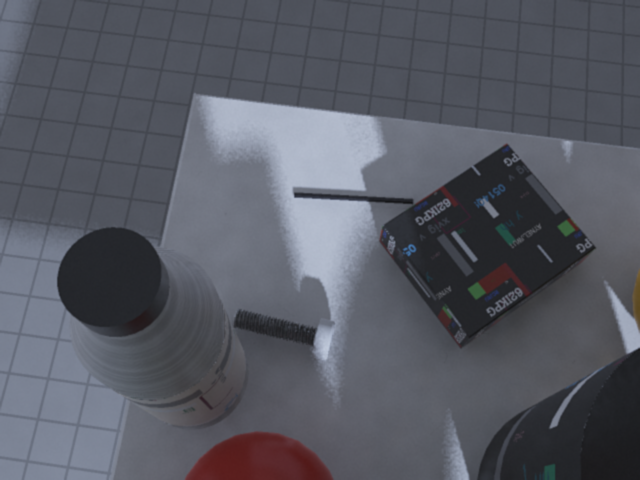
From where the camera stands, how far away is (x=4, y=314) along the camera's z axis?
1117 mm

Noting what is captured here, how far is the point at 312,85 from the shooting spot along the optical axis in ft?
4.060

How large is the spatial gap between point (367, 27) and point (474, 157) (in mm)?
902

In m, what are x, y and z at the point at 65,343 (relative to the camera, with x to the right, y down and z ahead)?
(-0.352, 0.143, 1.103)

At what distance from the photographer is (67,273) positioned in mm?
229

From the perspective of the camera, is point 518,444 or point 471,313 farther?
point 471,313

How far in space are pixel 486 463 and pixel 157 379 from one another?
165mm

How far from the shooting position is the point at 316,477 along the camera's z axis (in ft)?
1.039

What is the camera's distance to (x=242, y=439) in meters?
0.326

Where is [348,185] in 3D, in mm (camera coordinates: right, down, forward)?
(15, -28, 415)

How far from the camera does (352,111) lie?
122.2cm

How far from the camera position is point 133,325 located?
0.230 meters

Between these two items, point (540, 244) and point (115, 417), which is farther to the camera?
point (115, 417)

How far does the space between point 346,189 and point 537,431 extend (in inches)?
6.92

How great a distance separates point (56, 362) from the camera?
3.591 feet

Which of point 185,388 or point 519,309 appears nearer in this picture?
point 185,388

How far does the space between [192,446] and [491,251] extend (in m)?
0.167

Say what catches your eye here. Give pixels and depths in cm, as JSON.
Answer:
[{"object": "bottle", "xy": [152, 328], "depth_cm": 24.4}]
